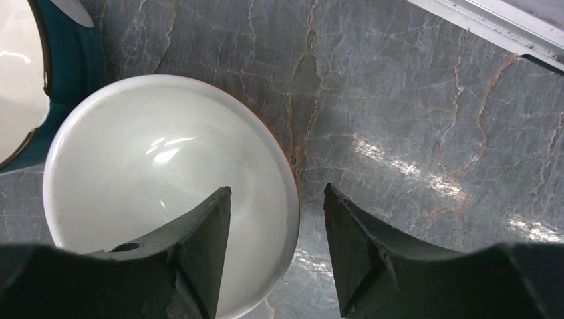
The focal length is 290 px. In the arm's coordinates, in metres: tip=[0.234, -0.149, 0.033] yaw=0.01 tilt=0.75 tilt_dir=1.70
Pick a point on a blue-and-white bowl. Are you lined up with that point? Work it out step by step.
Blue-and-white bowl: pixel (52, 52)
Going straight down, the gripper lands at: (277, 192)
Offset right in the image ≈ -0.086 m
Offset up in the image ≈ 0.064 m
Image right, in the arm's axes = (cos(yaw), sin(yaw)) = (cos(0.01), sin(0.01)) = (1.000, 0.010)
Image up, in the arm's axes = (-sin(yaw), cos(yaw)) = (-0.010, 1.000)
Move = offset right × image right + offset up × image up = -0.086 × (1.000, 0.010) + 0.064 × (-0.010, 1.000) = (-0.087, 0.063) m
Target = tip + move = (0.234, -0.149) + (-0.087, 0.063) = (0.147, -0.086) m
Length of the move = √((-0.087)² + 0.063²) = 0.107 m
Lined up (within 0.02 m)? 0.107 ≥ 0.02, so no
